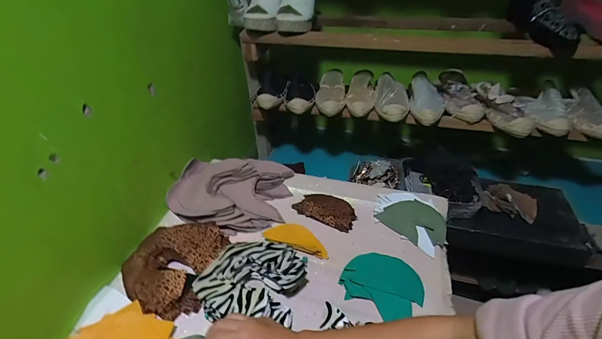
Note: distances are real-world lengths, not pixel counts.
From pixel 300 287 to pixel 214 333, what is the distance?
0.710ft

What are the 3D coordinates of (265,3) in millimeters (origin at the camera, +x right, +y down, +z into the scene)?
(-83, -394, 755)

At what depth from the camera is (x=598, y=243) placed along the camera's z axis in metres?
0.800

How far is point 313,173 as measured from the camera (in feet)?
3.650

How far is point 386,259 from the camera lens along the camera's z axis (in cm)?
63.1

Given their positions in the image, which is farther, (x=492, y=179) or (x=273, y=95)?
(x=492, y=179)

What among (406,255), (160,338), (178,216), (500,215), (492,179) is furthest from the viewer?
(492,179)

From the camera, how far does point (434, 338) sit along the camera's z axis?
0.356 m

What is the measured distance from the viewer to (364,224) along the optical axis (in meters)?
0.709

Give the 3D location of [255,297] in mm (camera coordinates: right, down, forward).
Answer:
(-74, 211, 525)

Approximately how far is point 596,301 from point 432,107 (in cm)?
67.3

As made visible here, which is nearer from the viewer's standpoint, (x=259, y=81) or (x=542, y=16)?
(x=542, y=16)

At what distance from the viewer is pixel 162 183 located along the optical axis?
0.715m

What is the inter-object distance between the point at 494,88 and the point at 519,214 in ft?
1.151

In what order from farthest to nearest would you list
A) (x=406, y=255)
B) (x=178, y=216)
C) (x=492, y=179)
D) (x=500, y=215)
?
(x=492, y=179) → (x=500, y=215) → (x=178, y=216) → (x=406, y=255)

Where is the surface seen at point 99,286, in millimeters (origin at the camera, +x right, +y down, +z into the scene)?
(-372, 217, 591)

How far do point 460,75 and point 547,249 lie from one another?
1.653 feet

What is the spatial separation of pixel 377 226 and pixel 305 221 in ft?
0.522

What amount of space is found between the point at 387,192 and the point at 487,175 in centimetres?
46.5

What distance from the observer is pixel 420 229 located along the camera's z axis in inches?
26.93

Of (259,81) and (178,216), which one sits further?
(259,81)

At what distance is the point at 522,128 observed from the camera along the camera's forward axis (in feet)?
2.384

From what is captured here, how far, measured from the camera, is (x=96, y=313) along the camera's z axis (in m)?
0.553
